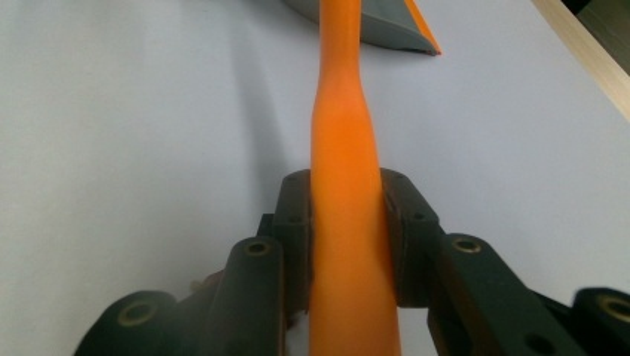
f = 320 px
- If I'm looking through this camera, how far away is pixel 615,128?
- 25.3 centimeters
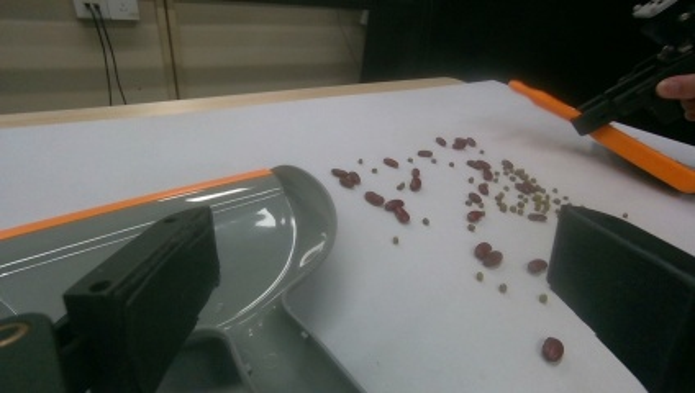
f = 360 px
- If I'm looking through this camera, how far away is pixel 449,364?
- 16.7 centimeters
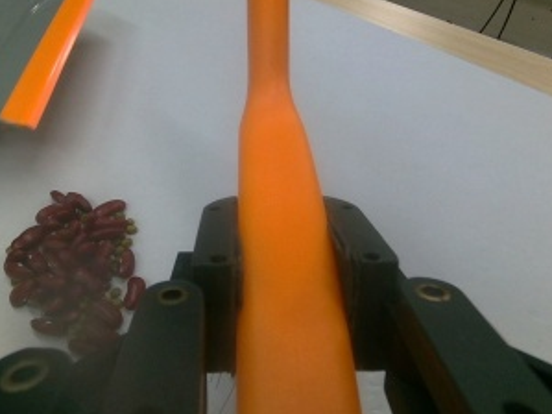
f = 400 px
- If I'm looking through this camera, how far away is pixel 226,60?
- 30.0 centimeters
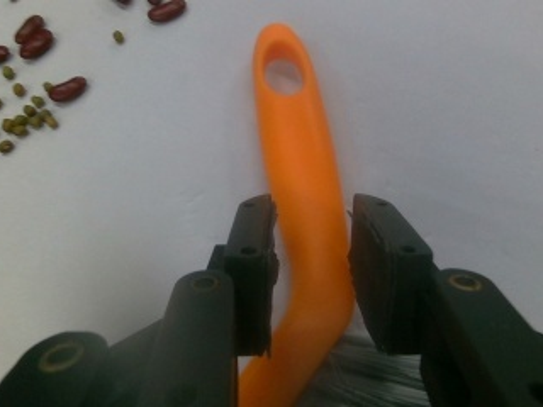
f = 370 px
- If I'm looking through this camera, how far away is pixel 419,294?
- 7.1 centimeters
